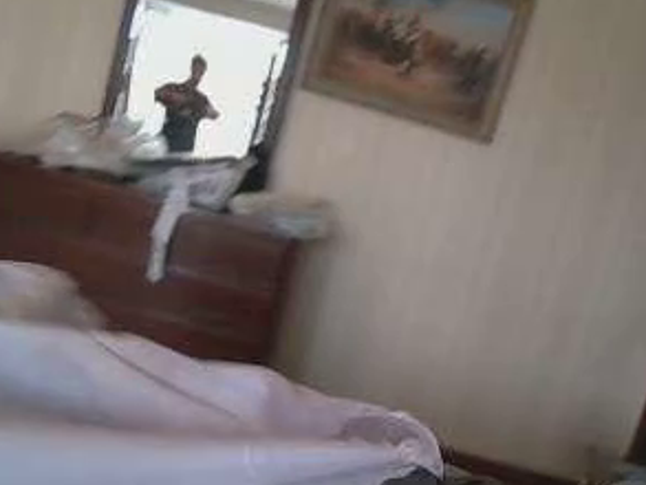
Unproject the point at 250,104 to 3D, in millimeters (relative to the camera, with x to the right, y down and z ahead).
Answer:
(-287, -552, 3552)

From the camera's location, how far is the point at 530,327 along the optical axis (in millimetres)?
3606

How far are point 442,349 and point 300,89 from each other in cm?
123.3

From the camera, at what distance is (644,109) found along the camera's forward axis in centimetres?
345.5

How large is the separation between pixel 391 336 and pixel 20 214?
153.2 cm

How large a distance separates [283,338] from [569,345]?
1.222 metres

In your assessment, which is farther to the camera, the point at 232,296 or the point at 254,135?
the point at 254,135

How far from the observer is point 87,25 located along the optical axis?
361.8cm

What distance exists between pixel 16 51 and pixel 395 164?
160.8 cm

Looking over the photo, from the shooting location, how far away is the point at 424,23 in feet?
11.442

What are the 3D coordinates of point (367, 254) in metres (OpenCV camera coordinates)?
(0.189, 0.053, 3.632)

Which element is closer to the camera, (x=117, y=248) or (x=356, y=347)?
(x=117, y=248)

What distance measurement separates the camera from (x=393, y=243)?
3.618m

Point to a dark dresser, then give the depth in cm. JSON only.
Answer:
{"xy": [135, 256], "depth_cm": 320.5}

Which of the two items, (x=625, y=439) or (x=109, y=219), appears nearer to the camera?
(x=109, y=219)

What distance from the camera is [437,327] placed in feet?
11.949

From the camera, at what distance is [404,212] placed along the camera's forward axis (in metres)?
3.598

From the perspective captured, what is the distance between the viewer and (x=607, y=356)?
3588 mm
